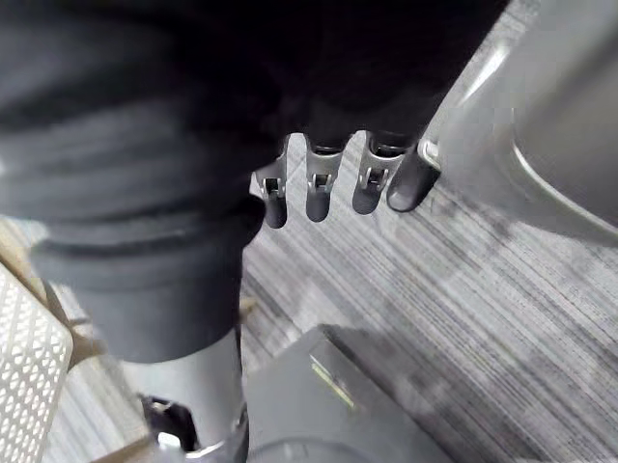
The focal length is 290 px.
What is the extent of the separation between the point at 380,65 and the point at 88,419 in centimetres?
131.7

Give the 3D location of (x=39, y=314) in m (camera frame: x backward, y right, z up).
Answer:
(-0.336, -0.301, -0.085)

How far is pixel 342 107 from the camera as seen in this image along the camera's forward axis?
0.08 metres

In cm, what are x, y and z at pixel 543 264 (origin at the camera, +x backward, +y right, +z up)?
(-49.5, 41.4, -4.0)

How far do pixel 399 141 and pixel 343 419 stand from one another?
450 mm

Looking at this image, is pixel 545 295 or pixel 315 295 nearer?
pixel 545 295

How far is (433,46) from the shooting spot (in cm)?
6.3

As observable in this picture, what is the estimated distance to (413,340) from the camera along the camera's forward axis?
572 mm

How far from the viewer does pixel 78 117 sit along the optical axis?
0.04 m

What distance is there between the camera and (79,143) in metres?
0.04

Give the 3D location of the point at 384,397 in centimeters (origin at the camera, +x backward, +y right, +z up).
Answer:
(-57.0, 16.6, -30.6)

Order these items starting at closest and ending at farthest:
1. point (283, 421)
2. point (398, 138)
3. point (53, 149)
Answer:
1. point (53, 149)
2. point (398, 138)
3. point (283, 421)

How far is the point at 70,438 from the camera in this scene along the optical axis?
1019 millimetres

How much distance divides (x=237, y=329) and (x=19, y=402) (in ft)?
1.15

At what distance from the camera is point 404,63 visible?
67 mm

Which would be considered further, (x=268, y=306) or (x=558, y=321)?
(x=268, y=306)

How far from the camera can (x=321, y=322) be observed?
64.2cm

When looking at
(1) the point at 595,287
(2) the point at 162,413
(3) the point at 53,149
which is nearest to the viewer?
(3) the point at 53,149

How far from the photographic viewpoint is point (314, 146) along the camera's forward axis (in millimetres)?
132

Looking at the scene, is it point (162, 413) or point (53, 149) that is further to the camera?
point (162, 413)

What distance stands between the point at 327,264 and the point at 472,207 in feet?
0.96

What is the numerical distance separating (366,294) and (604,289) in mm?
385

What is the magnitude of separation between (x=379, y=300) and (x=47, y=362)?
0.52m
